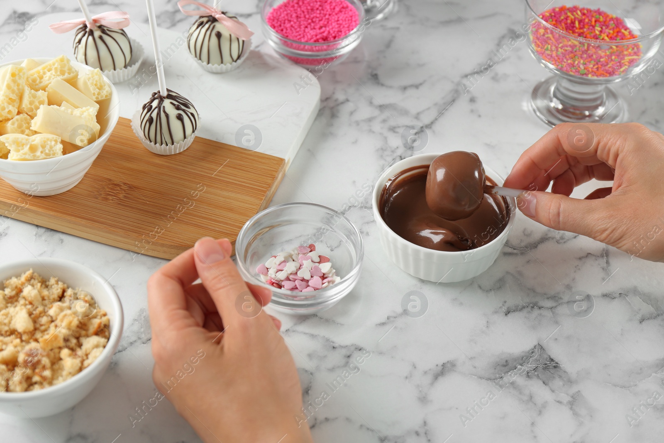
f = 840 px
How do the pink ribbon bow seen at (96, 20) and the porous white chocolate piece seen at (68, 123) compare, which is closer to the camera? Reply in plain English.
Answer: In the depth comparison of the pink ribbon bow seen at (96, 20) and the porous white chocolate piece seen at (68, 123), the closer one is the porous white chocolate piece.
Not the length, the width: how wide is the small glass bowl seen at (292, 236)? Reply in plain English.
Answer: The real width of the small glass bowl seen at (292, 236) is roughly 8.6 centimeters.
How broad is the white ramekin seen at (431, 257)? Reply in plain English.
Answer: In reality, the white ramekin seen at (431, 257) is 8.4 centimeters wide.
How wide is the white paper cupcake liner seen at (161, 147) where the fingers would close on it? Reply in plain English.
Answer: The real width of the white paper cupcake liner seen at (161, 147) is roughly 4.2 centimeters.
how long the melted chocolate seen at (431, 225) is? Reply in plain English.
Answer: End to end, the melted chocolate seen at (431, 225) spans about 8.2 centimeters.
